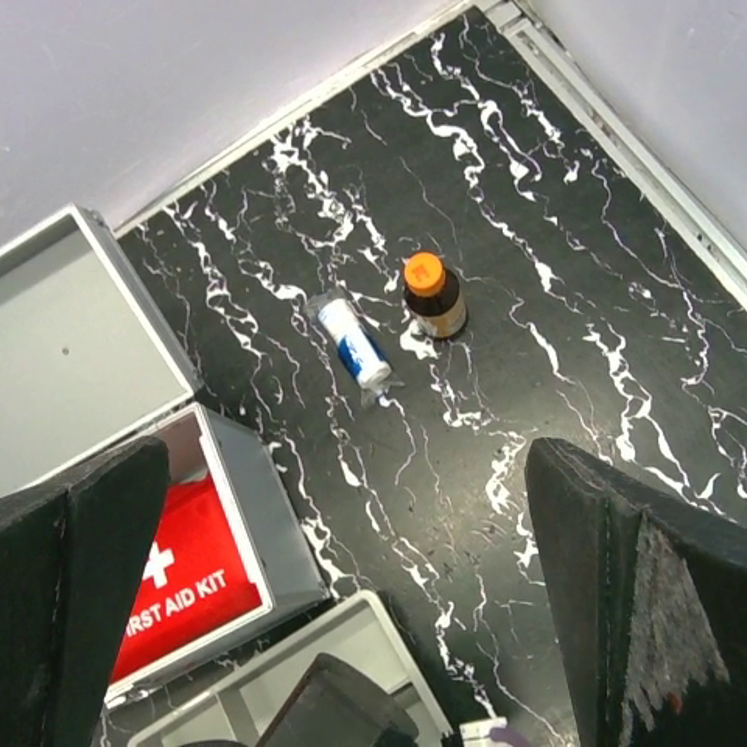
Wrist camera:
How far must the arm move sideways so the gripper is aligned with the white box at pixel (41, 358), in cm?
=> Left: 25.3 cm
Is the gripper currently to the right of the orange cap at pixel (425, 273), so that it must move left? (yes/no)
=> No
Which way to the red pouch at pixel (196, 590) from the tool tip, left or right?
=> Left
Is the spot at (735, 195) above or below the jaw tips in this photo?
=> Above
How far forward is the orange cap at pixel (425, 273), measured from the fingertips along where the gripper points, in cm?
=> 26.6 cm
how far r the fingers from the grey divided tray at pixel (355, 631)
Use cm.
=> 38.6 cm
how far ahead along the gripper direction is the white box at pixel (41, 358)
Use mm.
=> 238 mm
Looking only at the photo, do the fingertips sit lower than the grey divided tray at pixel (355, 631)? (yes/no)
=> No
